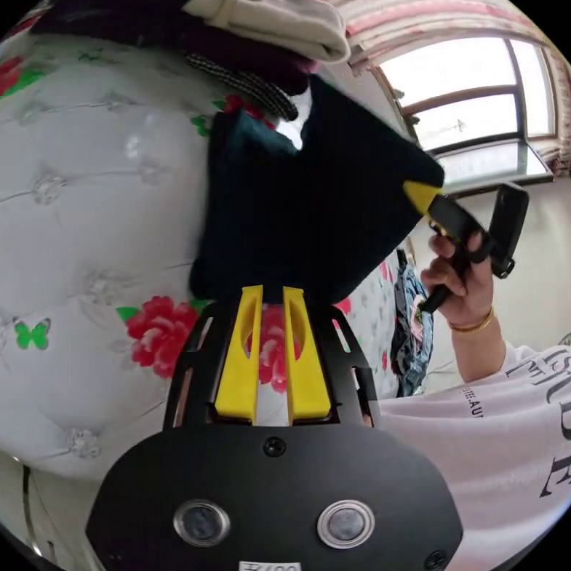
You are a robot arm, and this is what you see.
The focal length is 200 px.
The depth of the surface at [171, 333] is 19 centimeters.
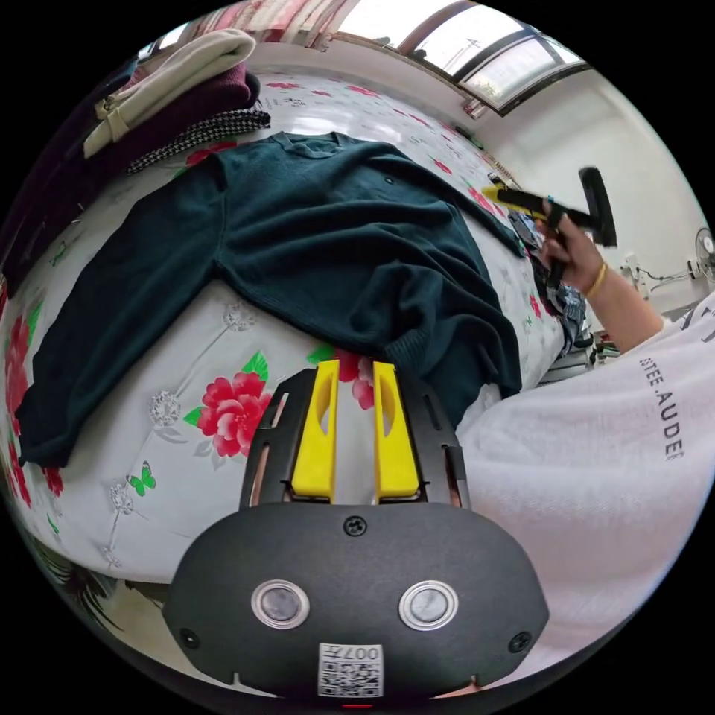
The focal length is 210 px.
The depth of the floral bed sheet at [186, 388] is 15 centimeters.
